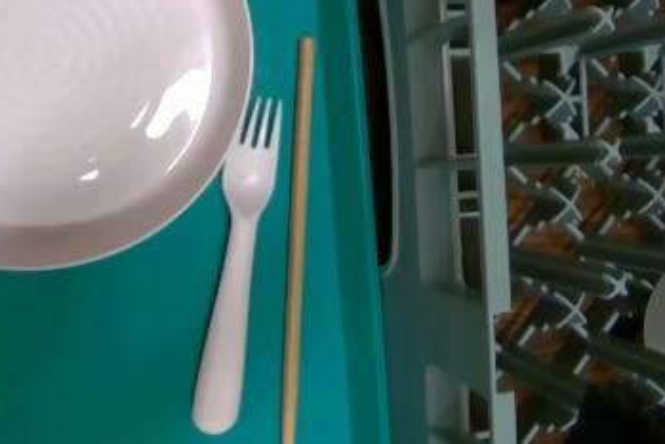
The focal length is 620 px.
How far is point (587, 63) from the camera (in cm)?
32.4
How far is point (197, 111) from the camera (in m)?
0.29
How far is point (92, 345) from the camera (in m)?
0.28
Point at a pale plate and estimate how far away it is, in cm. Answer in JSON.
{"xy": [12, 27], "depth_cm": 26.9}
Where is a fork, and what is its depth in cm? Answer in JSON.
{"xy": [250, 170], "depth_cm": 29.2}
